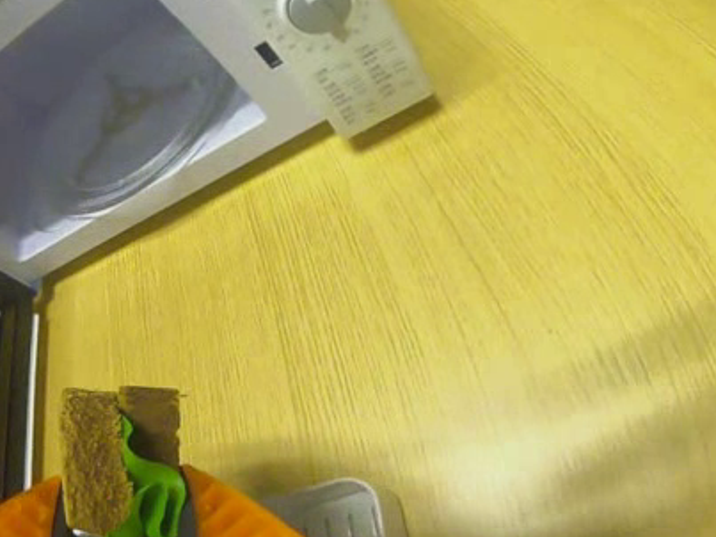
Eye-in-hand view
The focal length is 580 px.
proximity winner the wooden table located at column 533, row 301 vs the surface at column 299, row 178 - The wooden table located at column 533, row 301.
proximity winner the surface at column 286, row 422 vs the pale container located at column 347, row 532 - The pale container located at column 347, row 532.
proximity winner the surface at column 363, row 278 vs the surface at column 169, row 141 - The surface at column 363, row 278.
